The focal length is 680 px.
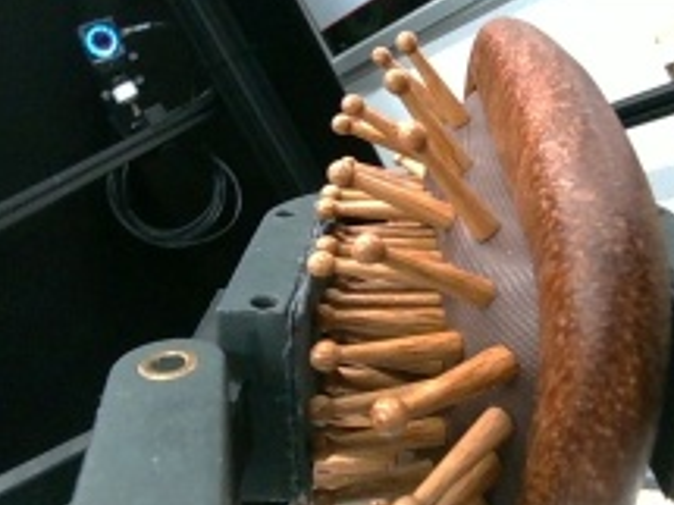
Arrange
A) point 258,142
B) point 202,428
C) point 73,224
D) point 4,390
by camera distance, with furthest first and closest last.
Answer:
1. point 258,142
2. point 73,224
3. point 4,390
4. point 202,428

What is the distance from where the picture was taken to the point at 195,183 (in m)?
1.486

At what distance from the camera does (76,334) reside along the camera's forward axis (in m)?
1.307

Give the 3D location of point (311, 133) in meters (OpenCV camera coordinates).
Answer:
(-0.050, -0.255, 1.454)

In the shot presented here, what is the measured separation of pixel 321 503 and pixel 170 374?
0.090 feet

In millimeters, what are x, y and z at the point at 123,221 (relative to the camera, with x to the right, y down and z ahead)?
(-412, -64, 1377)

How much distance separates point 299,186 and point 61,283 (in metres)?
0.490

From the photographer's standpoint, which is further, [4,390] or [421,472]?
[4,390]

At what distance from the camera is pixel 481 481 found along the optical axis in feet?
0.261

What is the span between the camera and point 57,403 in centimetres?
127.2

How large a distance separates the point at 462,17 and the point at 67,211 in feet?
2.794

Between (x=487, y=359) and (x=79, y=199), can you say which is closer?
(x=487, y=359)

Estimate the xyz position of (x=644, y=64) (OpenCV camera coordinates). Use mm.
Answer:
(562, -344, 1176)

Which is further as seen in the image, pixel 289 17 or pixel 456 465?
pixel 289 17

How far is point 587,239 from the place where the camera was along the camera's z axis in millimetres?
69

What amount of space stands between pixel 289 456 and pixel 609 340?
0.134 ft

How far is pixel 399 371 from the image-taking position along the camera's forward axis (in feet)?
0.294

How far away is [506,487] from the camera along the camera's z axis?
79 millimetres

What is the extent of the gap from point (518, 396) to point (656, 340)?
1.8 cm

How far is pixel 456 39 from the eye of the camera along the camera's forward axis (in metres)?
1.373

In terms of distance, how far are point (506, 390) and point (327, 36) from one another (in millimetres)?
1570

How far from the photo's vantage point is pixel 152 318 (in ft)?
4.599

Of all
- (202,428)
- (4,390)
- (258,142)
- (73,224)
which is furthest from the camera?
(258,142)
